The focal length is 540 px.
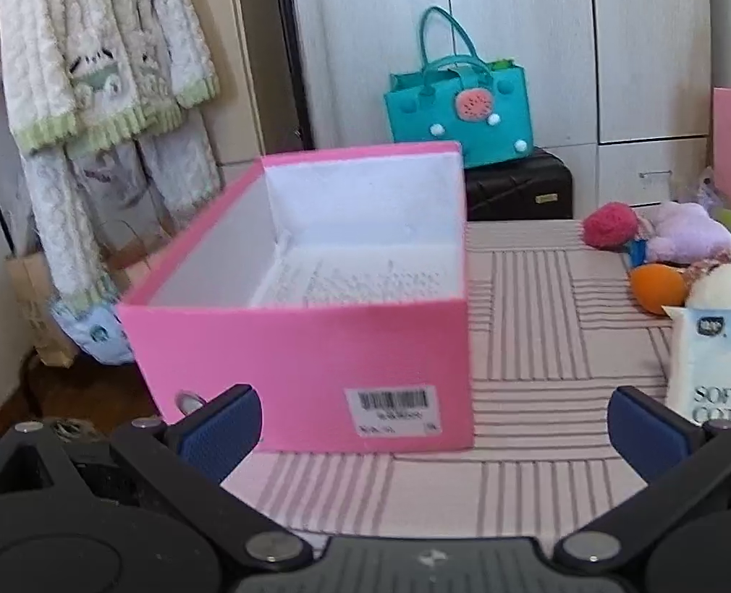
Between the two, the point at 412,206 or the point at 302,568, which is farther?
the point at 412,206

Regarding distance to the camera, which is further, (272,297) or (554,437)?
(272,297)

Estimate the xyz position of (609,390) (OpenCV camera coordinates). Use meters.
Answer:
(0.162, 0.065, 0.334)

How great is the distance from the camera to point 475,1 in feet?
3.549

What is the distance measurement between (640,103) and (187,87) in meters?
1.114

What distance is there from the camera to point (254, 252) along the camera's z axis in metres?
0.508

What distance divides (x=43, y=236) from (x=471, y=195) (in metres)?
0.884

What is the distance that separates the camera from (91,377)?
61.67 inches

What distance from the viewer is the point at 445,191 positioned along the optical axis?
0.513 metres

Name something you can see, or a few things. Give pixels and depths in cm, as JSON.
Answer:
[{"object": "pink box", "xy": [311, 369], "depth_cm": 29.0}, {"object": "orange ball", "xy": [658, 287], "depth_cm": 38.3}, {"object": "striped desk", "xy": [543, 340], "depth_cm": 39.4}]

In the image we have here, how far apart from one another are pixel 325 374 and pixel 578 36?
3.837ft

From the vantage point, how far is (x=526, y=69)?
45.56 inches

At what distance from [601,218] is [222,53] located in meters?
1.115

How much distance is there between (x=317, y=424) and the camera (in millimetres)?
314

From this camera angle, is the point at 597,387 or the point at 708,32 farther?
the point at 708,32

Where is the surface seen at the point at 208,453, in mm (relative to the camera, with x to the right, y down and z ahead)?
(-34, 33, 109)

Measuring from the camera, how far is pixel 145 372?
317 mm

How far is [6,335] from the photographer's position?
1.340 meters
